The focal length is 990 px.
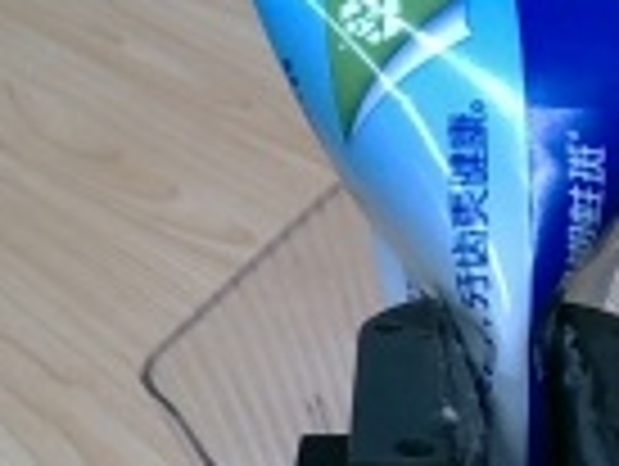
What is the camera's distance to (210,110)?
487 millimetres

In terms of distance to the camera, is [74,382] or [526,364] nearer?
[526,364]

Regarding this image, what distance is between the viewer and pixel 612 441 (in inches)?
3.07

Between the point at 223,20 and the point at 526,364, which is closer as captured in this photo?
the point at 526,364

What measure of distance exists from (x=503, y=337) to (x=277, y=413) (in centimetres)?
19.0

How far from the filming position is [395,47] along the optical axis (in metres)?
0.10

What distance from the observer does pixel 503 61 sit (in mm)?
97

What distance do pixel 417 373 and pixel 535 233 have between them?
0.02 metres

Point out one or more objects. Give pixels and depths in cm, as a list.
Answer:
- tube [526,128]: 9.6 cm

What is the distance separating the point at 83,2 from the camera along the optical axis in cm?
57.5

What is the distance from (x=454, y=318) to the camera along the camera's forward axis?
101mm

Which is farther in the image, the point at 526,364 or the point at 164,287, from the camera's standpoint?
the point at 164,287

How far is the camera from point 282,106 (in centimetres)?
48.0

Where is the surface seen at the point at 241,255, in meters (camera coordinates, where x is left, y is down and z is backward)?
(0.026, 0.010, -0.412)

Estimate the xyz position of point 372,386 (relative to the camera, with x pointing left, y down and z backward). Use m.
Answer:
(-0.006, 0.014, -0.087)

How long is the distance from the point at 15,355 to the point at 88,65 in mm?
189

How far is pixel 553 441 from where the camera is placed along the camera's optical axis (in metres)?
0.09

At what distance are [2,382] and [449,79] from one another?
1.066 ft
